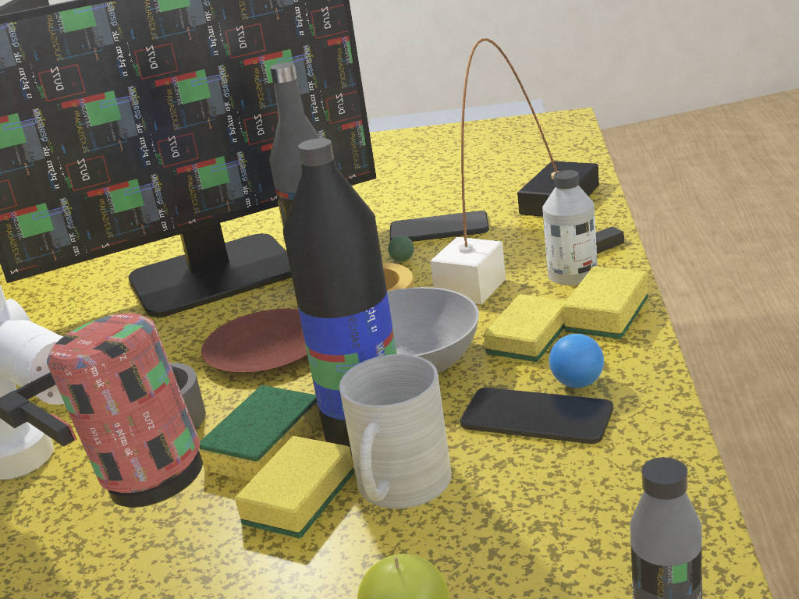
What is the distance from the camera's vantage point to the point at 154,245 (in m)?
1.60

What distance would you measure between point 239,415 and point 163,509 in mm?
125

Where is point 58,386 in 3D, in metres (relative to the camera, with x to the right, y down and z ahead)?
(-0.263, 0.067, 0.796)

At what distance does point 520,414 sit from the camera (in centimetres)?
104.2

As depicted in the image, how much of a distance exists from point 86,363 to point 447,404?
43.2 cm

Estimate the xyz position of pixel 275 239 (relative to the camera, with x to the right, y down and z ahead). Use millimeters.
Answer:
(-185, -89, 1532)

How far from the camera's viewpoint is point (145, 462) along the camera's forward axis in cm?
80.8

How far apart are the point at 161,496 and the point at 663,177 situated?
280.5 centimetres

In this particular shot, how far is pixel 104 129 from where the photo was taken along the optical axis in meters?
1.33

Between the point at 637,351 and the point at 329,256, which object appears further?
the point at 637,351

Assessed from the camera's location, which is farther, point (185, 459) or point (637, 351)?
point (637, 351)

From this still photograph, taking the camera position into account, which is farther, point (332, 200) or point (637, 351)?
point (637, 351)

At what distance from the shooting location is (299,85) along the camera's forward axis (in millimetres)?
1413

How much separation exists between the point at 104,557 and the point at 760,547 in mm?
1259

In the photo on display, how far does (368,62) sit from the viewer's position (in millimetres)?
3555

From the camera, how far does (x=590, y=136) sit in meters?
1.78

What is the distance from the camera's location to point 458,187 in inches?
64.88
